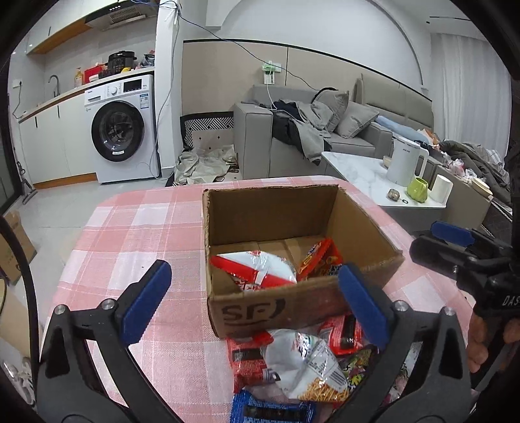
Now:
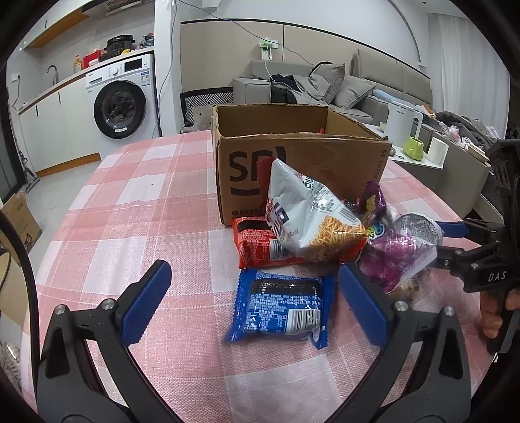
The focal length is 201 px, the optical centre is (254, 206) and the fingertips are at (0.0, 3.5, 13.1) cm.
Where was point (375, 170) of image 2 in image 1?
[384, 278]
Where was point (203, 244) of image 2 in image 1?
[199, 356]
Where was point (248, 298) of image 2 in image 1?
[242, 418]
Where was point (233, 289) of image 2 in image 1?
[229, 401]
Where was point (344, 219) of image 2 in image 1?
[333, 382]
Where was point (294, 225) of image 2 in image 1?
[285, 384]
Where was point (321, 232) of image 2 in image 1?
[309, 391]
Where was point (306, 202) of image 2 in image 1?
[299, 368]
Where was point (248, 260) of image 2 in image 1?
[242, 384]
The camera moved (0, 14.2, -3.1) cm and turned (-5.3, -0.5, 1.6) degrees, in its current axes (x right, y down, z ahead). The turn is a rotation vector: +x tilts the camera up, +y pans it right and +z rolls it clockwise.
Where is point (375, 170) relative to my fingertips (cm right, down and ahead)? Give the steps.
Match in image 1: (384, 278)
Lens distortion: too large to triangulate
Estimated depth: about 27.4 cm
Right of the camera: about 19.1 cm
Down from the camera: about -5.8 cm
From the fingertips = (right, down, depth) - fingertips = (19.1, -5.8, 27.4) - (0.0, 3.5, 13.1) = (19.1, -9.3, 14.3) cm
Between the fingers? no
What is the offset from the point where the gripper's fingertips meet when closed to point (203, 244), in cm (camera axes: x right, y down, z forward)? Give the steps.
Match in image 1: (199, 356)
Lens distortion: too large to triangulate
Estimated depth: about 26.8 cm
Right of the camera: about -7.0 cm
Down from the camera: about 5.2 cm
From the fingertips = (right, down, depth) - fingertips = (-7.0, 5.2, 26.8) - (0.0, 3.5, 13.1) = (-7.0, 1.7, 13.7) cm
Between the fingers? no
